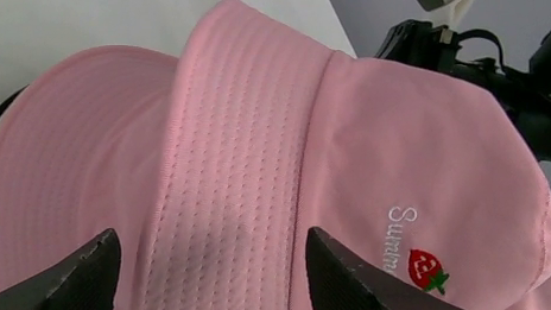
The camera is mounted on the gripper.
Would a rightward swipe starting at the small strawberry embroidery seen at 425,269, as seen by the camera, head toward the pink crown seen at 236,251?
no
Trimming the picture from its left side, which would disappear sooner: the pink crown seen at 236,251 or the small strawberry embroidery seen at 425,269?
the pink crown
